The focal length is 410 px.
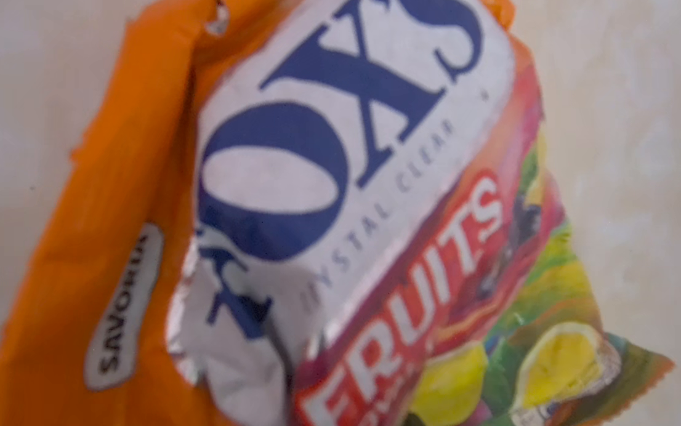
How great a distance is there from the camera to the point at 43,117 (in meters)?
0.078

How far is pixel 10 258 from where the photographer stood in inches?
3.06

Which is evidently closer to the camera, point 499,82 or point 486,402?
point 499,82

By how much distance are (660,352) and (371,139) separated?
0.592ft

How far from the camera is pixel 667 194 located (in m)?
0.179

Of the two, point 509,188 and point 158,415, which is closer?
point 158,415

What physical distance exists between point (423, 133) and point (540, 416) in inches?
3.51

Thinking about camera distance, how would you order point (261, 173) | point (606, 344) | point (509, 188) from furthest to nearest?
point (606, 344)
point (509, 188)
point (261, 173)

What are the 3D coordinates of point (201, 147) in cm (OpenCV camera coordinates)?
(-2.2, -1.0, 6.3)

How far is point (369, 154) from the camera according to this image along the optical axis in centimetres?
6.6

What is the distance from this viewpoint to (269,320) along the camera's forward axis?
0.203 feet

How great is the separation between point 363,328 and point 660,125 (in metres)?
0.167

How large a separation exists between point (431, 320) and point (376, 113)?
0.034 metres

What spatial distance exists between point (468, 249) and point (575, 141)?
0.099 meters

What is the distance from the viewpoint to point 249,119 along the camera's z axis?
63mm

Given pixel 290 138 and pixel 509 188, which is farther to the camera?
pixel 509 188

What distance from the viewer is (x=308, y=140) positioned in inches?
2.49

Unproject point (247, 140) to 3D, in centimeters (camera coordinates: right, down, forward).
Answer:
(-1.5, -1.1, 6.2)

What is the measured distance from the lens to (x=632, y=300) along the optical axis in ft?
0.571

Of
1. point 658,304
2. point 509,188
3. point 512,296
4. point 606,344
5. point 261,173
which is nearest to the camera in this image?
point 261,173

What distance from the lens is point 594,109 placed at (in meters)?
0.156

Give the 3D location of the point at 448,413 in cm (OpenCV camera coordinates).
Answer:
(2.5, 4.5, 10.6)
